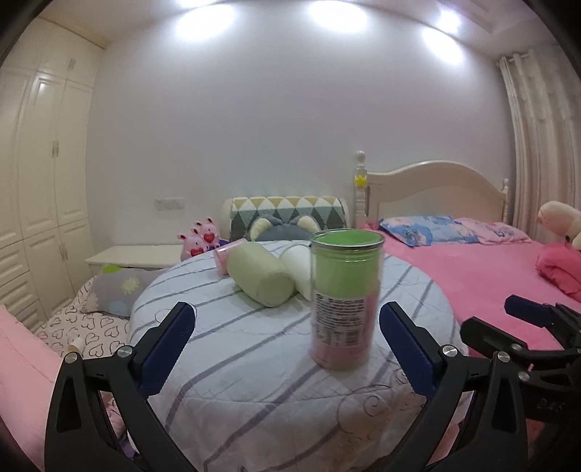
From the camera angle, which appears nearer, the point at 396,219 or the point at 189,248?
the point at 189,248

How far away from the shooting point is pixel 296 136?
4.280 ft

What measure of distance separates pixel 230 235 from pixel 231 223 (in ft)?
0.223

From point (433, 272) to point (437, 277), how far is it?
0.040m

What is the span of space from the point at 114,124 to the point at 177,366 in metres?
1.924

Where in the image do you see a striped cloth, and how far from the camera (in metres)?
(226, 363), 0.199 metres

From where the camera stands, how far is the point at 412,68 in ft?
3.717

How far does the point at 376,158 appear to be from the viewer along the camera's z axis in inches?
52.59

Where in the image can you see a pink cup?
(223, 257)

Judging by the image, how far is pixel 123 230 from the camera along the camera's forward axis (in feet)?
4.778

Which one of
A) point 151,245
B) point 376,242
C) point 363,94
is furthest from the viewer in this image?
point 151,245

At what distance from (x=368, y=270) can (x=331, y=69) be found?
1.556 metres

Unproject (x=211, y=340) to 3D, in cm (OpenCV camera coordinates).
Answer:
(-8.6, 11.9, 23.4)

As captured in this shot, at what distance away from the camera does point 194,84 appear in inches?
46.50

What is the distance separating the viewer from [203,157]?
1332 millimetres

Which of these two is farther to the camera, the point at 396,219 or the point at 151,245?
the point at 151,245

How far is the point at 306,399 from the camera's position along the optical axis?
15.9 centimetres

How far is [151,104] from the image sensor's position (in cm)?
120.1

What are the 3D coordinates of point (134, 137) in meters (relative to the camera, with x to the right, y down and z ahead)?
(-1.129, -0.758, 1.266)

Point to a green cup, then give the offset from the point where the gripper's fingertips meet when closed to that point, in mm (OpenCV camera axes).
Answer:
[260, 277], offset (-34, 18, 173)
